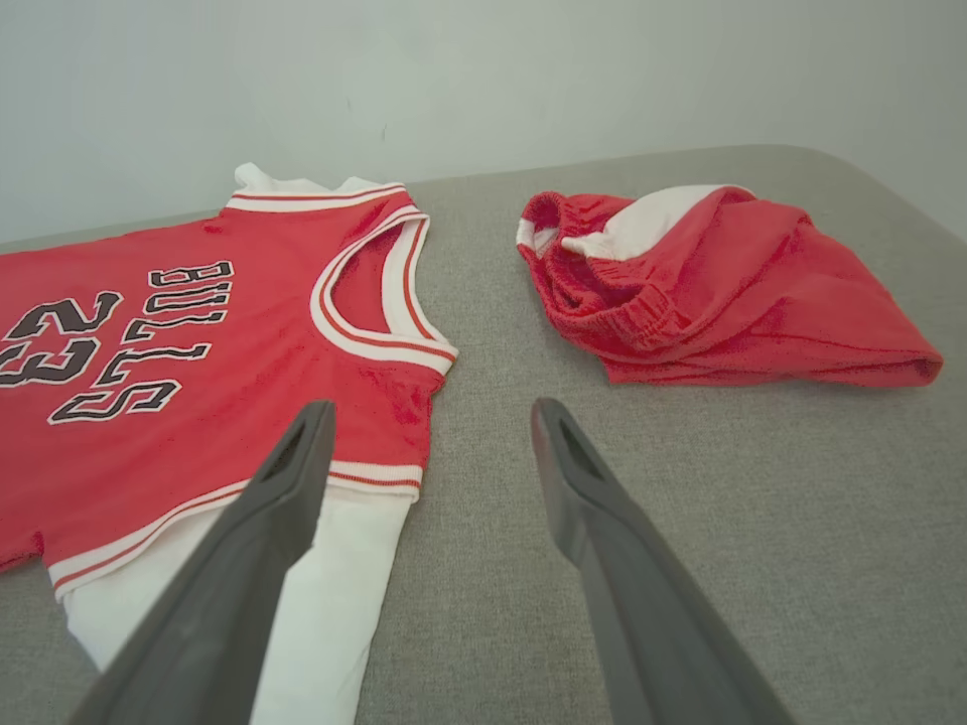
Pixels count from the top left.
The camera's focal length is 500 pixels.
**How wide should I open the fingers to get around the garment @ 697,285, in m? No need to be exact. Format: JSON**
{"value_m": 0.17}

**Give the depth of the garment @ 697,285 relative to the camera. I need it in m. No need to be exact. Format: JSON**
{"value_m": 0.23}

